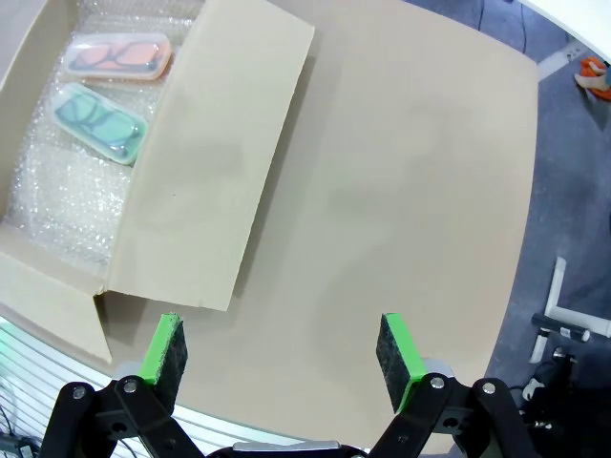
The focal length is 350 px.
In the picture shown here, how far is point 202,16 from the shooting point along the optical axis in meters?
0.290

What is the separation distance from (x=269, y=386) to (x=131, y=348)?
0.178 meters

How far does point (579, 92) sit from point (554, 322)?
120.3 cm

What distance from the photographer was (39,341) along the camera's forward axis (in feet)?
1.226

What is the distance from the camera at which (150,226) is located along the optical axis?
296mm

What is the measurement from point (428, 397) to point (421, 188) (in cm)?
32.5

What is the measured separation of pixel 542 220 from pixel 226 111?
57.31 inches

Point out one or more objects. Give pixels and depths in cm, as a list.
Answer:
- cases (98,123): 35.9 cm

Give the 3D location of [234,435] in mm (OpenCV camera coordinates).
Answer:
(-90, 251, 377)

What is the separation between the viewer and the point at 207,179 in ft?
1.050

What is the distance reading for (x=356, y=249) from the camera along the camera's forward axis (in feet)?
1.264

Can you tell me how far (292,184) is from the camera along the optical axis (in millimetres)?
384

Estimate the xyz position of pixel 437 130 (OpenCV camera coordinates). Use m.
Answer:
(0.162, -0.130, 0.392)

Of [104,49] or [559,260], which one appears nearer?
[104,49]

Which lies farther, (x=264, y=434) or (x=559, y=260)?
(x=559, y=260)

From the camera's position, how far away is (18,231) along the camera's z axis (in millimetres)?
362

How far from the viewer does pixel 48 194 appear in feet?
1.216
